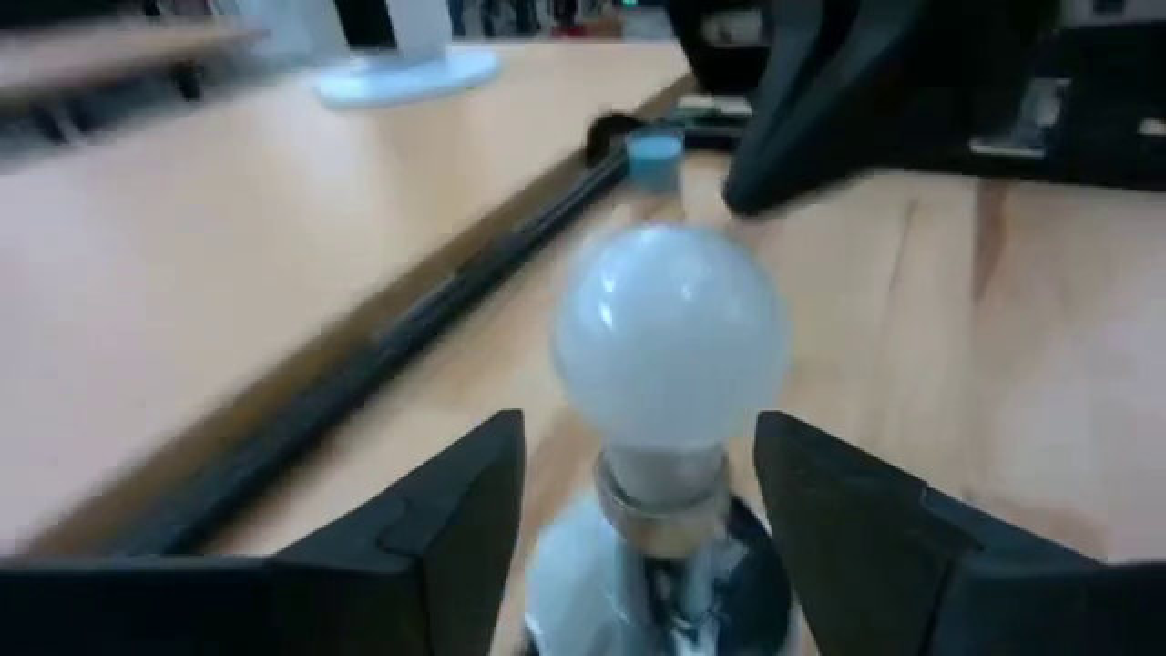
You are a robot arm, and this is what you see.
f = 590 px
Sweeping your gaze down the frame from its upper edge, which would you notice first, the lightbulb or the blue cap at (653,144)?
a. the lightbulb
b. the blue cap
b.
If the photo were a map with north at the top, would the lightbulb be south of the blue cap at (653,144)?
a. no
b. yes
b.
